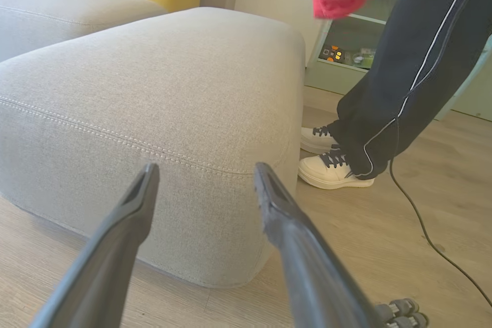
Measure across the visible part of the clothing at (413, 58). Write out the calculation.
True span ≈ 20.2 cm
Opposite edges: (382, 36), (456, 89)
Apparent span = √((456 - 382)² + (89 - 36)²) = 91 px
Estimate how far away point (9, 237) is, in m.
0.52
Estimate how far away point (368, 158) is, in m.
0.72
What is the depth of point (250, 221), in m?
0.31
